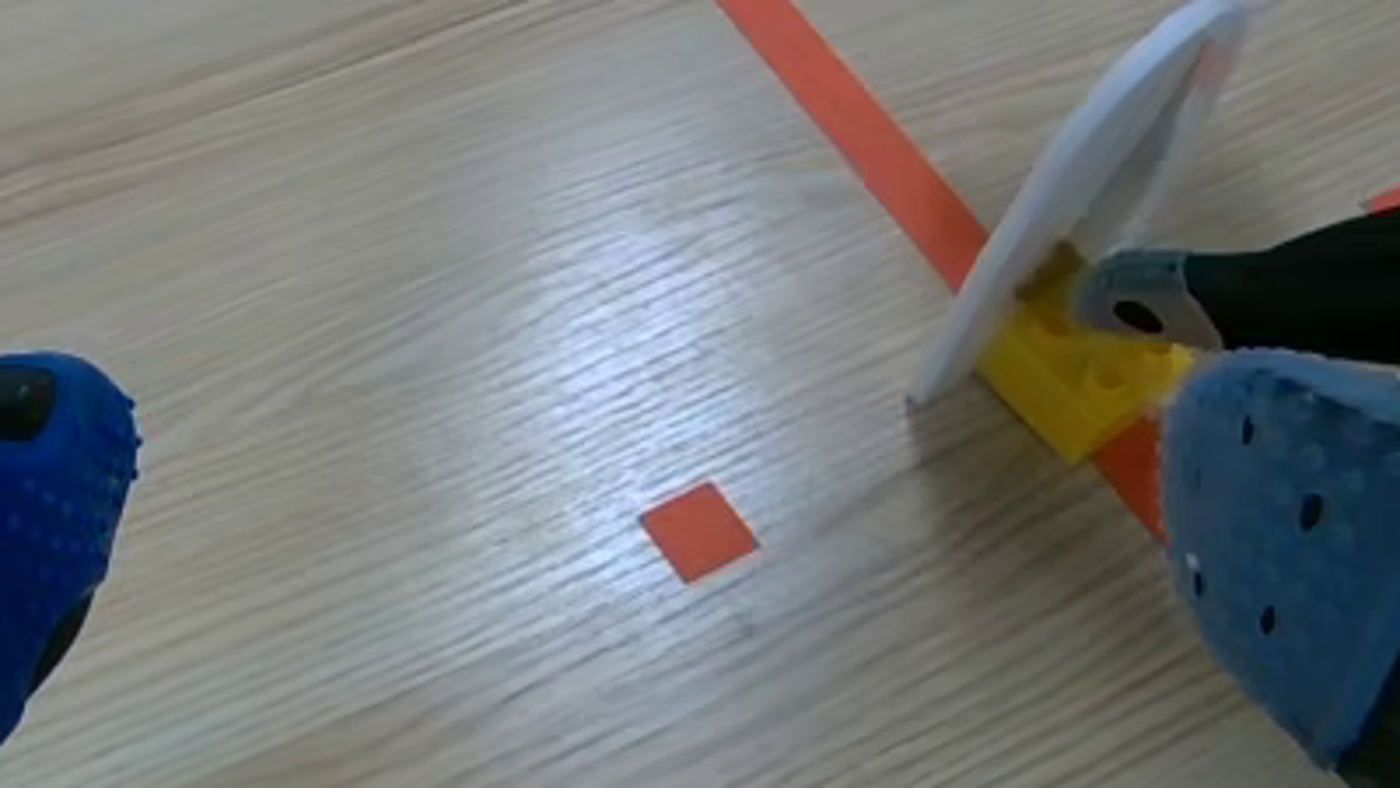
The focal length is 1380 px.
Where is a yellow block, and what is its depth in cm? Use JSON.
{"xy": [1076, 383], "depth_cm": 30.3}
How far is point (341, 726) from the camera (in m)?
0.281
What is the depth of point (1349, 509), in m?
0.089
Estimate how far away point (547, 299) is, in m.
0.342
